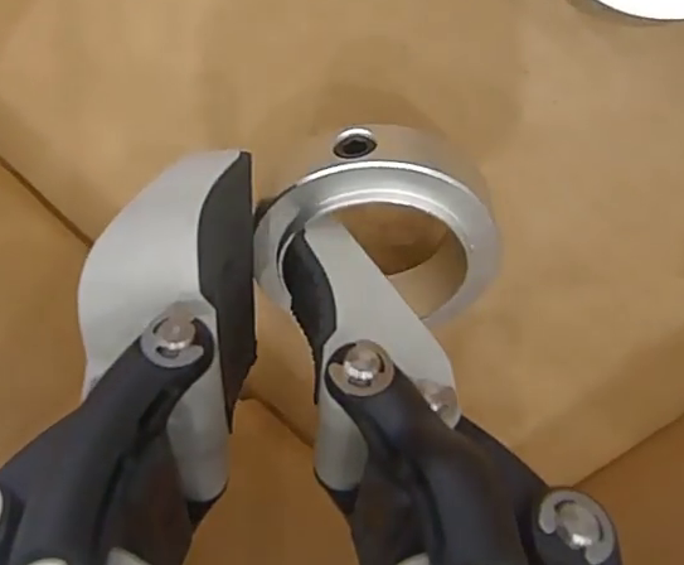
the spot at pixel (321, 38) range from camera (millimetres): 127
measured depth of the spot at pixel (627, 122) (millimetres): 125
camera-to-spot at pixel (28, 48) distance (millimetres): 138
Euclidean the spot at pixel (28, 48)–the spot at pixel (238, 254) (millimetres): 86
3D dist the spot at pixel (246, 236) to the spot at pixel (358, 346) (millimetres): 33
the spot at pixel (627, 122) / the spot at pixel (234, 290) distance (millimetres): 85
